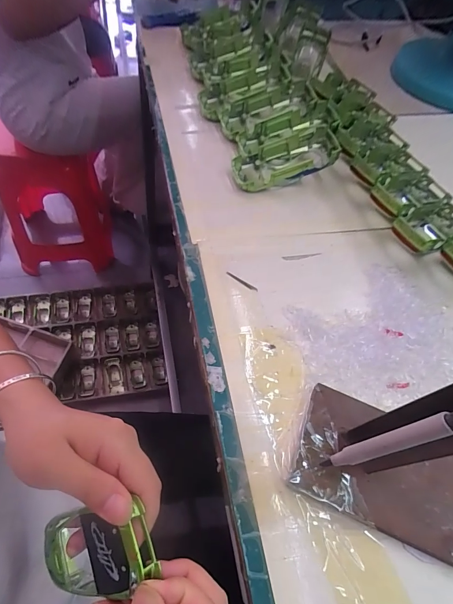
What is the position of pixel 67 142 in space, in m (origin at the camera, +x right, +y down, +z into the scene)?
(-0.443, -0.406, 0.940)

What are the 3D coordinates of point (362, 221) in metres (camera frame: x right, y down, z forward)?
(0.166, -0.089, 0.477)

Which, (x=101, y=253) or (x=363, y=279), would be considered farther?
(x=101, y=253)

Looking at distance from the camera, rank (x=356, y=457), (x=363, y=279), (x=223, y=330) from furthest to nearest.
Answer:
(x=363, y=279) → (x=223, y=330) → (x=356, y=457)

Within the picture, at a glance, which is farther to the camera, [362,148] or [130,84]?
[130,84]

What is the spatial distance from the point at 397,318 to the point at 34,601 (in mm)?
440

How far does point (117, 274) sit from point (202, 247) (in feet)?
3.242

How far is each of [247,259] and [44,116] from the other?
2.683ft

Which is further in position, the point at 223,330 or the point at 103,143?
the point at 103,143

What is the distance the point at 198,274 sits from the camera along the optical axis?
1.242ft

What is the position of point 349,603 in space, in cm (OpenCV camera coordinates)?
(9.1, 22.7, 21.6)

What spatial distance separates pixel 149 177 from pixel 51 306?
1.853 feet

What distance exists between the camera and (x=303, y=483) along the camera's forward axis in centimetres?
25.5

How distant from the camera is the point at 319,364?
1.101 ft

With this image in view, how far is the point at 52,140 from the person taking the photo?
0.933m

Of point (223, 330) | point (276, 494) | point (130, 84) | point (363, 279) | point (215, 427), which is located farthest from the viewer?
point (130, 84)

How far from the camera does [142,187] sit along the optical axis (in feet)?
3.705

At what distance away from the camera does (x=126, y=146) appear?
999mm

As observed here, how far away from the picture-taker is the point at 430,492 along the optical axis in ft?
0.885

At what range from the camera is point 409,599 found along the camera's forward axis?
0.226 m

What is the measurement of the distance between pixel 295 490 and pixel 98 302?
1106 millimetres

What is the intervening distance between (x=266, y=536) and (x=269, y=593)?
38 millimetres

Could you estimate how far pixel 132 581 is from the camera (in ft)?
0.450
